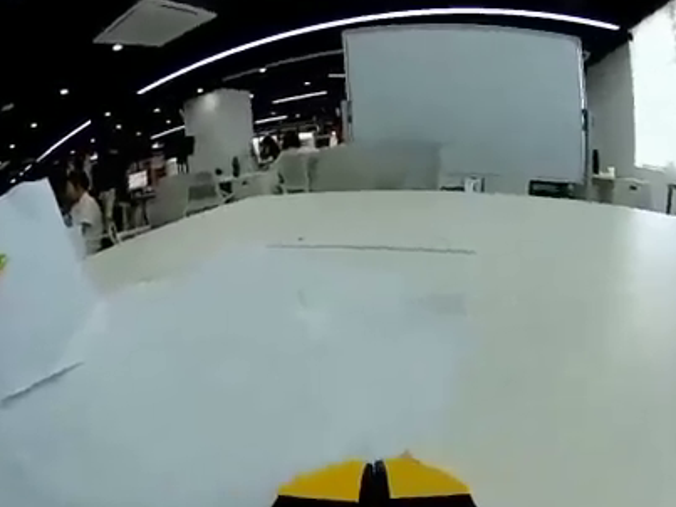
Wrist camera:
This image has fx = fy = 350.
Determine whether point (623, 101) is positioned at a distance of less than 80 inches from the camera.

no

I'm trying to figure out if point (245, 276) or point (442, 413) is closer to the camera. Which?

point (442, 413)

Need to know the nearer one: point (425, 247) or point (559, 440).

point (559, 440)

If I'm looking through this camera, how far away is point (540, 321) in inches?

8.8 inches

